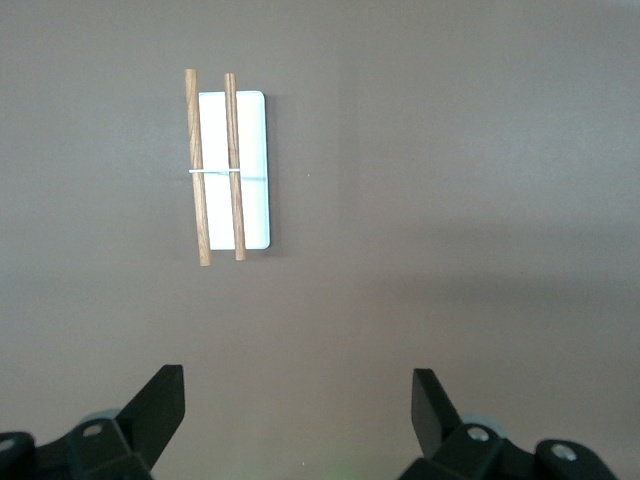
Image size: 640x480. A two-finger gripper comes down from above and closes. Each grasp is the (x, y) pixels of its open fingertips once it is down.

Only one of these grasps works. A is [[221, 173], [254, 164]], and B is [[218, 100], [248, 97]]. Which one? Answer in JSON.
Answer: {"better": "A", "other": "off_balance"}

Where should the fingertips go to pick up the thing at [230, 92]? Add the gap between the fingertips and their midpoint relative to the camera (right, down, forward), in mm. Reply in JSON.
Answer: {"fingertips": [[223, 171], [252, 170]], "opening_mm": 41, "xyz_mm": [-118, -101, 534]}

